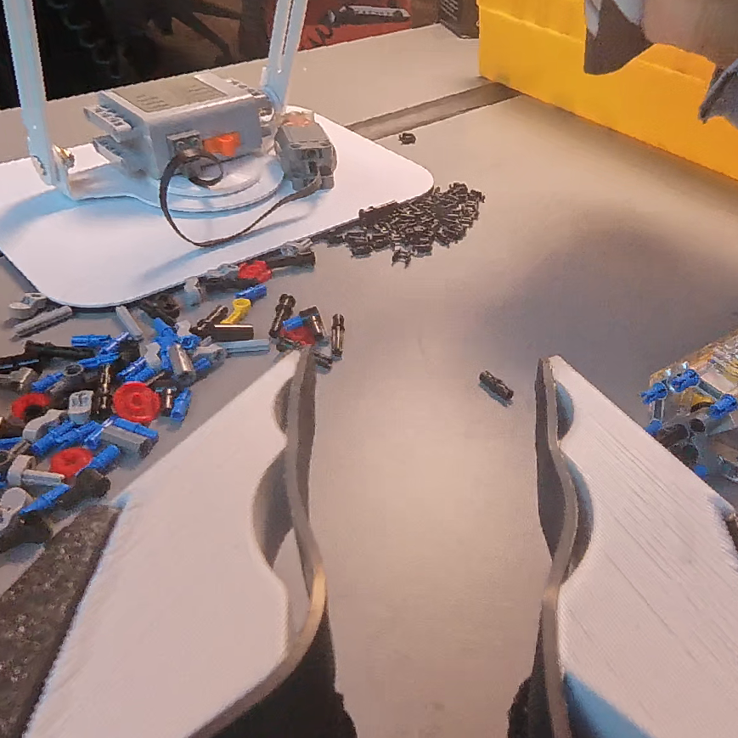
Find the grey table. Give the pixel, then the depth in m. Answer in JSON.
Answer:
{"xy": [459, 636], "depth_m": 0.191}

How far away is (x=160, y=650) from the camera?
0.242 ft

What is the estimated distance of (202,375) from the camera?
0.282 meters

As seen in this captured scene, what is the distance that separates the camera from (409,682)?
0.180 m

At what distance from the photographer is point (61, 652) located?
0.243 ft

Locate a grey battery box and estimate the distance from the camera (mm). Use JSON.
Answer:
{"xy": [185, 124], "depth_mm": 380}

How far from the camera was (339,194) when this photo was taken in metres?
0.399

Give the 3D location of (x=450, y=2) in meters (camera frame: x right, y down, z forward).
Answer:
(0.080, -0.334, 0.666)

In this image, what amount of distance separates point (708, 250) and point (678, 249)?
0.017m

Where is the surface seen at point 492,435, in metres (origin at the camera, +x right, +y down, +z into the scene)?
(0.048, 0.027, 0.256)

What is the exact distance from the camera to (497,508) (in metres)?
0.229

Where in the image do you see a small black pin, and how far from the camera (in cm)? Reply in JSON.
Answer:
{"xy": [496, 385], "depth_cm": 27.3}

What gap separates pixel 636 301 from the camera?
32.9 cm

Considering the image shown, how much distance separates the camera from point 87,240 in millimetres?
356
